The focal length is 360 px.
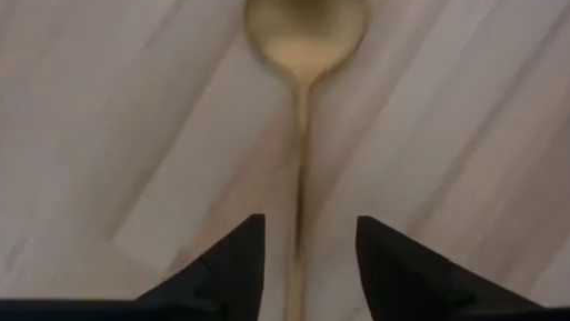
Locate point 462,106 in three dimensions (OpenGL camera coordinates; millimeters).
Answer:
(60, 18, -122)

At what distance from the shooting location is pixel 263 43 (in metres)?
0.12

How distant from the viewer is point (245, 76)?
0.391 ft

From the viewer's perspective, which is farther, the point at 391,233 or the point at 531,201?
the point at 531,201

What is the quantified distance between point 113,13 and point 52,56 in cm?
2.4

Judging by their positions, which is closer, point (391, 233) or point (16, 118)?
point (391, 233)

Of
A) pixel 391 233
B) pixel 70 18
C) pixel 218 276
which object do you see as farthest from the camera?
pixel 70 18

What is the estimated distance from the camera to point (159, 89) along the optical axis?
0.12 meters

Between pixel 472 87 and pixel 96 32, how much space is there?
0.13m

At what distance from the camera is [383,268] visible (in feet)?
0.27

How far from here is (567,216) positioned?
125 mm

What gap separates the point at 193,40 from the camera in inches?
4.65

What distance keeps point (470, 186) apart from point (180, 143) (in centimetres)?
10.0

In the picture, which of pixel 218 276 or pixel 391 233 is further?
pixel 391 233

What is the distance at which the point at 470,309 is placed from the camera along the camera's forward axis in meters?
0.06

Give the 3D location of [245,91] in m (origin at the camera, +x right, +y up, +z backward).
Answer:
(-0.013, 0.023, -0.119)

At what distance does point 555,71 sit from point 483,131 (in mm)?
32

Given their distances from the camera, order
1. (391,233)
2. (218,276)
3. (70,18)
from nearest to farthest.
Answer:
(218,276), (391,233), (70,18)

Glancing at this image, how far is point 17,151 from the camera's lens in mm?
117

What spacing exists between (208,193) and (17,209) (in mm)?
64

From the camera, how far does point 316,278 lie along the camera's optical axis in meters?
0.12

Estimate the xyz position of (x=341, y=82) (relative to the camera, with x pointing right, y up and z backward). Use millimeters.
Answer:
(19, 26, -121)
